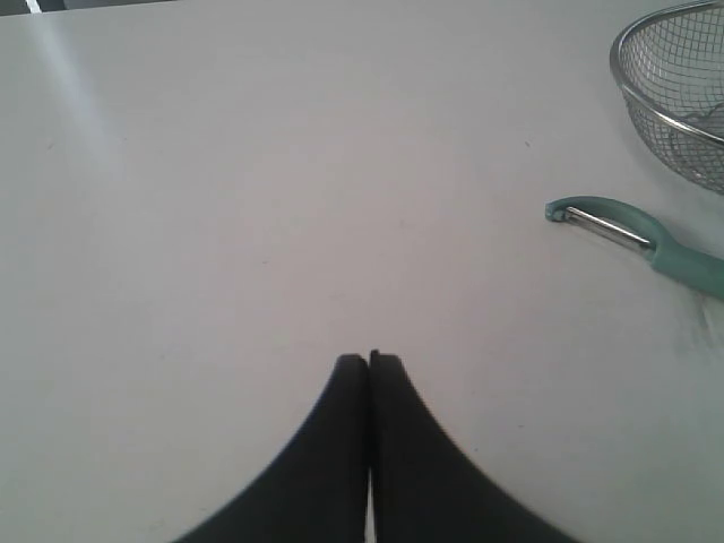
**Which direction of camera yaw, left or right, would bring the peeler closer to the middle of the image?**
Right

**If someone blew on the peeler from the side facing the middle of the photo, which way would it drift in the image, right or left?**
Right

